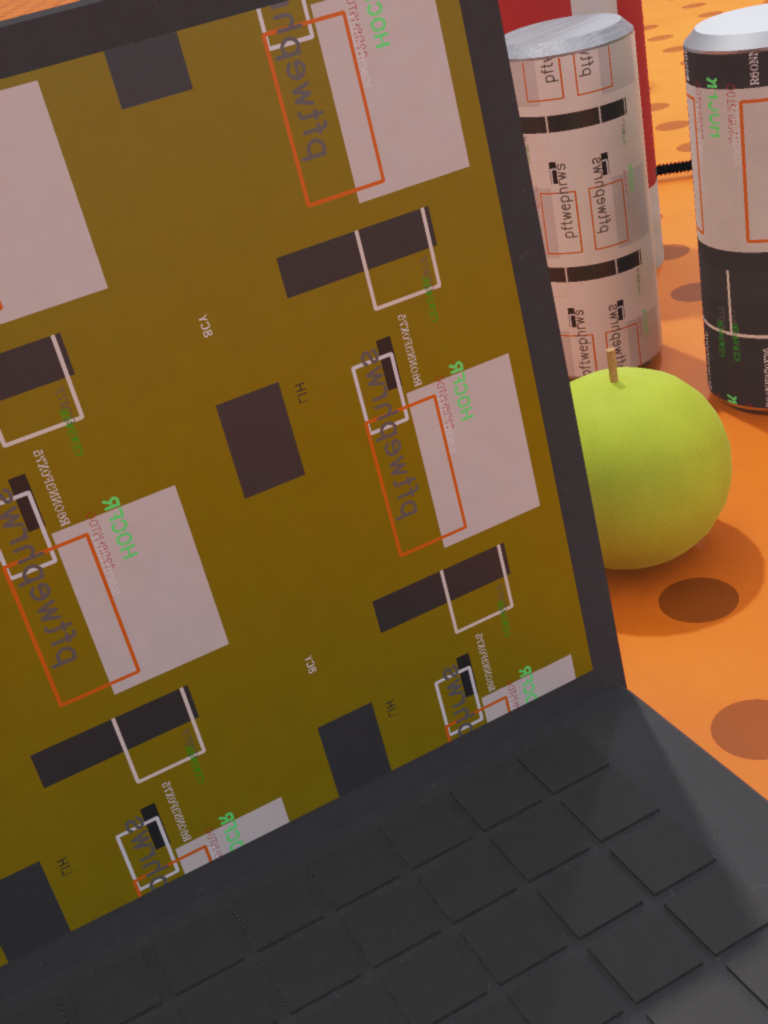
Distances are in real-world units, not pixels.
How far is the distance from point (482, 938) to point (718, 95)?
278mm

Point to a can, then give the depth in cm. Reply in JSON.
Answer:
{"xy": [590, 185], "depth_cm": 45.9}

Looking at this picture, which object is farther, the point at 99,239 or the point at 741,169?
the point at 741,169

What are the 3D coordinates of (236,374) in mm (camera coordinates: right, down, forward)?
(-30, -28, 249)

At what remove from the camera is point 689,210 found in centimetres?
66.4

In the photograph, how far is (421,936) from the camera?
25.9 cm

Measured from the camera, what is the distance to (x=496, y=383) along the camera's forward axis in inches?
10.87

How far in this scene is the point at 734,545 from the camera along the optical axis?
383 mm

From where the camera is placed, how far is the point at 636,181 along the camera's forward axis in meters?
0.467

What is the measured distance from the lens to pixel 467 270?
265 millimetres

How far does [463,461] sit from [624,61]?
23.5cm

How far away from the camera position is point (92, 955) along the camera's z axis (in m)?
0.274

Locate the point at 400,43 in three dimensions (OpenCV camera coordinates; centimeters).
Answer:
(0.3, -9.3, 24.4)

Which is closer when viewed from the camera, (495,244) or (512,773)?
(495,244)

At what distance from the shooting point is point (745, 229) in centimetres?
41.5

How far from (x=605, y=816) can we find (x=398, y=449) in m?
0.095

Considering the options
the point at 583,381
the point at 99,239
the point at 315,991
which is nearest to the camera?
the point at 99,239

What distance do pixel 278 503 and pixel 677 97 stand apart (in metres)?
0.723
